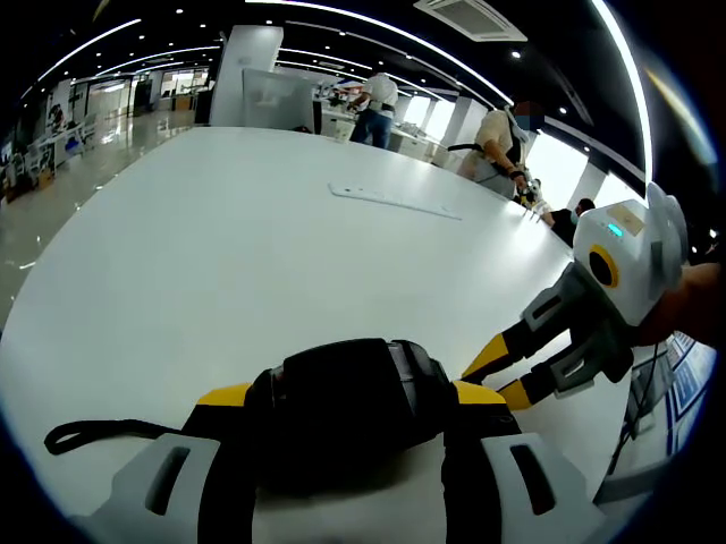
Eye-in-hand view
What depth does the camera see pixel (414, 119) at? 545.6 cm
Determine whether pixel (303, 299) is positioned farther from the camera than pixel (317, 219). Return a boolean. False
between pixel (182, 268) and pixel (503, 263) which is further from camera Pixel (503, 263)
